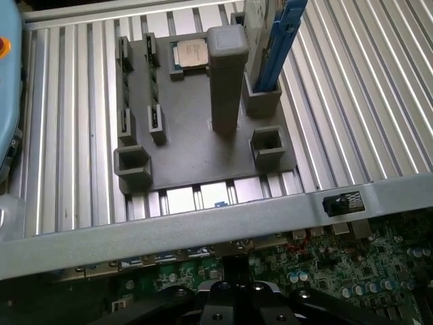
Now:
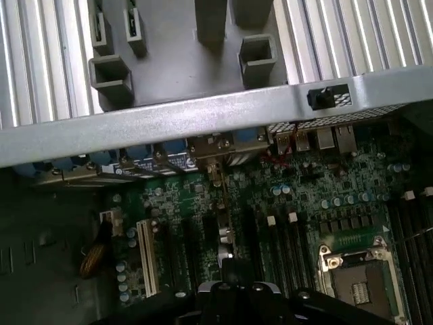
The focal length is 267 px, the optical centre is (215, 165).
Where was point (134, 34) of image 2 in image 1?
[156, 126]
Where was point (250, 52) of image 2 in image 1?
[261, 139]
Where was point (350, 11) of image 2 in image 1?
[349, 102]
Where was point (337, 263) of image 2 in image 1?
out of view
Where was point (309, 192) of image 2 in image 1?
[328, 279]
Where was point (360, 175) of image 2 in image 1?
[380, 260]
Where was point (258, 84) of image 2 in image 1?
[269, 168]
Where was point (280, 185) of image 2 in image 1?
[297, 271]
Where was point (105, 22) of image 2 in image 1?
[130, 115]
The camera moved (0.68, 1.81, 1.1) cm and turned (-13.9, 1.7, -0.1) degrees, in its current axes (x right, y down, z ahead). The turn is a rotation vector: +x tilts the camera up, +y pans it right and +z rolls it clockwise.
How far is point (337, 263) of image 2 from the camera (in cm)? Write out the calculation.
Same point in image 1: out of view, so can't triangulate
Depth by eye ~ 25.8 cm
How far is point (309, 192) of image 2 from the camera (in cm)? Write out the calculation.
Same point in image 1: (328, 279)
Lens distortion: small
Corrected for the turn = (328, 279) rotated by (13.9, -1.7, 0.1) degrees = (311, 208)
Disparity in y = 208 - 192 = 16 px
Pixels from centre = 208 - 165 = 43 px
Depth = (focal length * move down - pixels from centre * move ahead) / disparity = (267 * 1.81 - 43 * 1.1) / 16 = (483.27 - 47.3) / 16 = 435.97 / 16 = 27.2 cm
